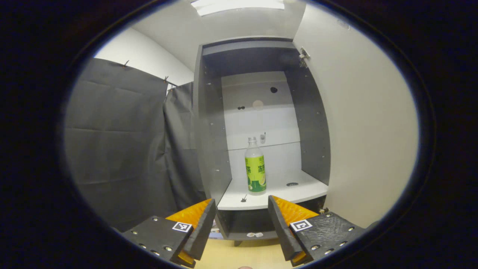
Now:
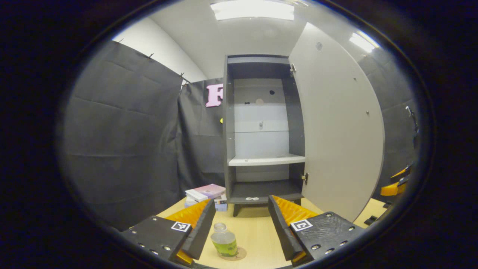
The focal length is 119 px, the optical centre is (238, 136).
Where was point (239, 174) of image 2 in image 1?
hidden
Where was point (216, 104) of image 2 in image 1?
hidden
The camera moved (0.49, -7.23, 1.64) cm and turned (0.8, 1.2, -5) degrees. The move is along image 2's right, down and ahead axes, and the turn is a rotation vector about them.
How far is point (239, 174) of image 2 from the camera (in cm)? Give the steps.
In image 1: hidden, so can't triangulate
Depth ≈ 75.2 cm
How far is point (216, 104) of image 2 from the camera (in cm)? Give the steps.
In image 1: hidden, so can't triangulate
Depth ≈ 124.4 cm
